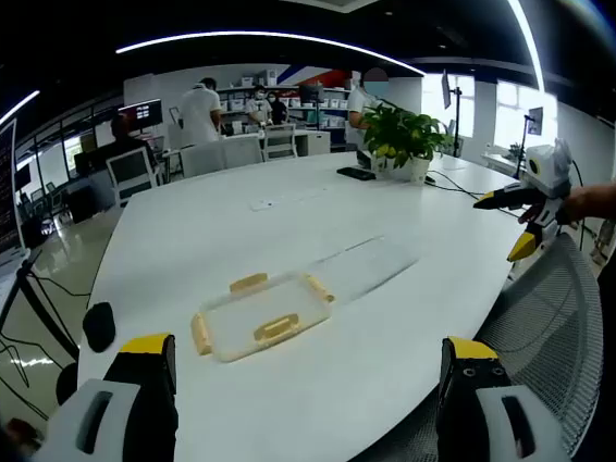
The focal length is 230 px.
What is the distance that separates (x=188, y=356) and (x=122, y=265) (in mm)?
322

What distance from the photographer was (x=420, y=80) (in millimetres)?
4912

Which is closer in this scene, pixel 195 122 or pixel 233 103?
pixel 195 122

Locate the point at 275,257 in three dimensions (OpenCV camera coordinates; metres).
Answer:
(-0.061, 0.049, 0.431)

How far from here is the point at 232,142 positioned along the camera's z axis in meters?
1.161

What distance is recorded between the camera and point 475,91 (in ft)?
11.786

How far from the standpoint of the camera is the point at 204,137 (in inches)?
89.96

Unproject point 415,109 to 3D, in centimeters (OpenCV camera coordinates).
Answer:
(304.6, -349.0, 540.4)

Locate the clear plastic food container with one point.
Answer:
(262, 316)

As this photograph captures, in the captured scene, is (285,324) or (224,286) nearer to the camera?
(285,324)

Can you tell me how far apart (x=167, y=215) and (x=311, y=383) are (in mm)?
637

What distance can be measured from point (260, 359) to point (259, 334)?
0.033 m

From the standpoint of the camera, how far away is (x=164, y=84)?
4068mm

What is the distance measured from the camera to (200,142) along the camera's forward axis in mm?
2286

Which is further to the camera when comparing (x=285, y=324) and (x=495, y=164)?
(x=495, y=164)

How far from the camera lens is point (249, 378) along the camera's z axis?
218mm

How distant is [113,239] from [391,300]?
72.0 cm

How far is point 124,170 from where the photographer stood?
166.1cm
